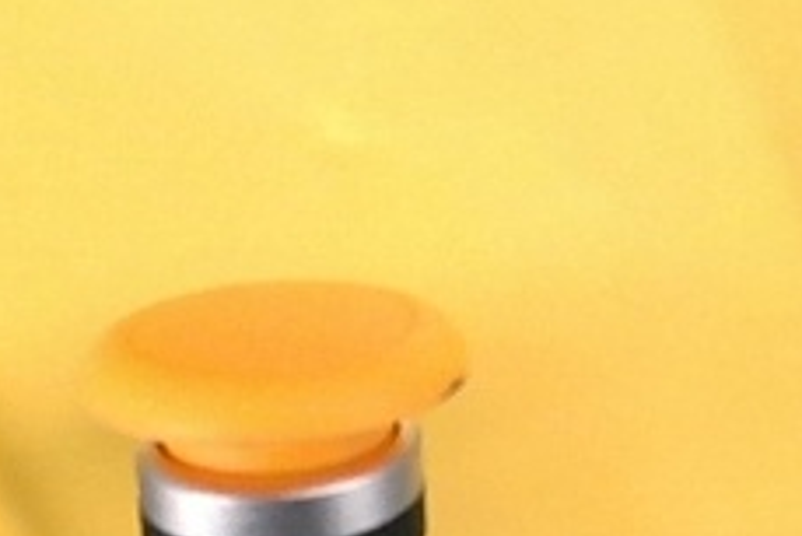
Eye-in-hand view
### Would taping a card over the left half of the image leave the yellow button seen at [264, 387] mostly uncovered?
no

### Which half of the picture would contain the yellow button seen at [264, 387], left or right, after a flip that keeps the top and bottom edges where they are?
right

